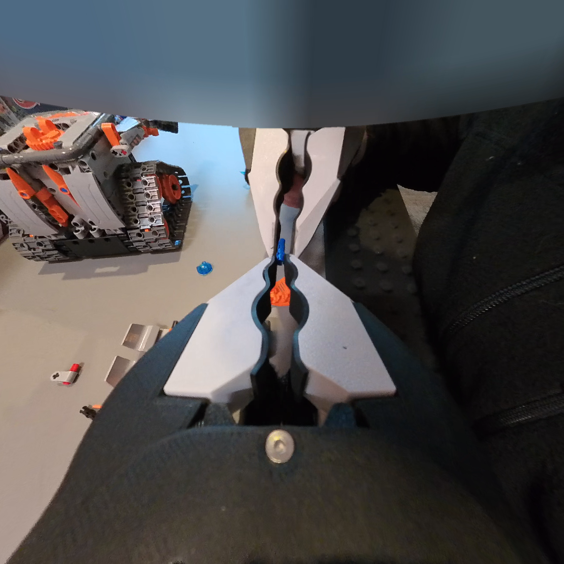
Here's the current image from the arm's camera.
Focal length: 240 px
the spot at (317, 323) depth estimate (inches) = 3.3
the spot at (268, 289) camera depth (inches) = 4.1
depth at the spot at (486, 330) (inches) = 5.3
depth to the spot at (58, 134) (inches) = 8.0
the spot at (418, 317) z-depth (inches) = 7.5
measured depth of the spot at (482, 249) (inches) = 5.9
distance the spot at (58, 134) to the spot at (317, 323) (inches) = 10.9
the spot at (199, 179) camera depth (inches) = 14.3
